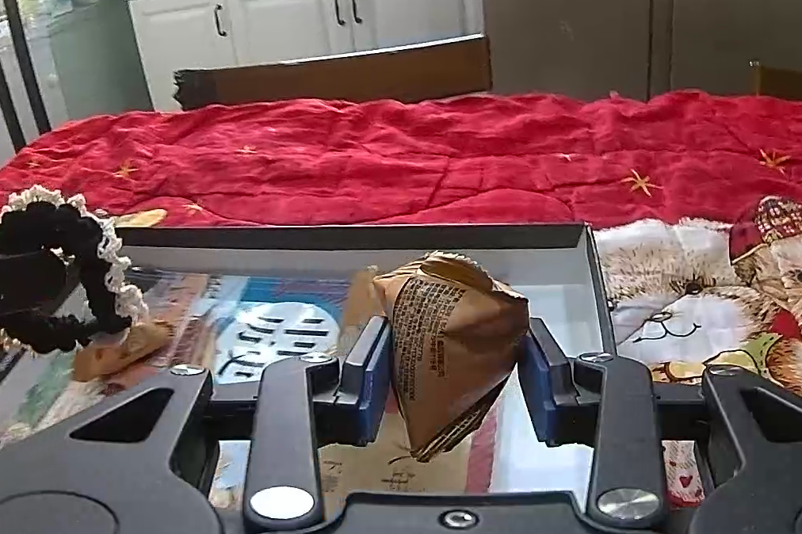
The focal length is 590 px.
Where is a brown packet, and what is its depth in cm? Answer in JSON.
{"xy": [459, 324], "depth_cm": 12.6}
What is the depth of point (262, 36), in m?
1.86
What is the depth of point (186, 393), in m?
0.08
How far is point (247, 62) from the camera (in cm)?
191.0
